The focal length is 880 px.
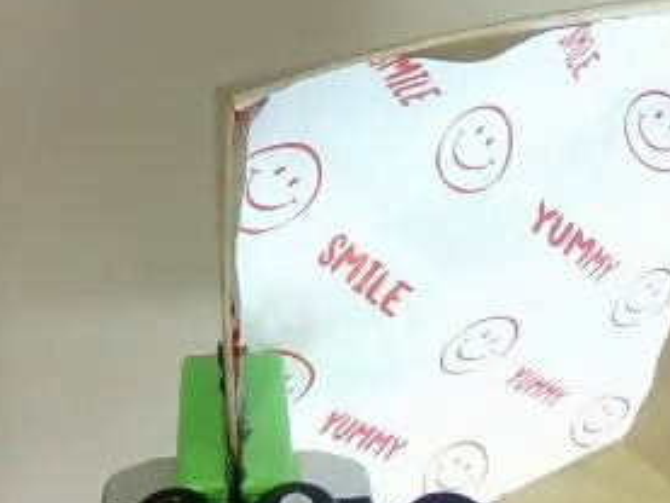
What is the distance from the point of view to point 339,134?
14.6 centimetres

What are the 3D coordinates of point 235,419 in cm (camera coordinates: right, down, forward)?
(-1.4, 2.5, 12.7)

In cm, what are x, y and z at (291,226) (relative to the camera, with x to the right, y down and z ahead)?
(-0.7, -0.4, 15.0)

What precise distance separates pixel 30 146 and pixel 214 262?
7.8cm

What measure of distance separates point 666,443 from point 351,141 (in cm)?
13.6

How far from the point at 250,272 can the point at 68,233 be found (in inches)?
6.87

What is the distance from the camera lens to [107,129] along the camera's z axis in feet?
0.959

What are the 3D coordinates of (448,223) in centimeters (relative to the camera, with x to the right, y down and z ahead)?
(2.1, -0.5, 16.3)

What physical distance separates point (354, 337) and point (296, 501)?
61mm

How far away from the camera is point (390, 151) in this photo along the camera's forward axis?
15.2 cm

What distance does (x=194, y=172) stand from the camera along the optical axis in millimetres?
307

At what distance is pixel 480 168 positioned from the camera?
161 millimetres

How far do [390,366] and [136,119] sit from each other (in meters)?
0.159

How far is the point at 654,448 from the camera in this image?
22.6 centimetres

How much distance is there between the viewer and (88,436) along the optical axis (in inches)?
13.65

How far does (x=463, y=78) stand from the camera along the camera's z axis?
0.499 ft

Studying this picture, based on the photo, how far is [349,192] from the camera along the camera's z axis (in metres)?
0.152
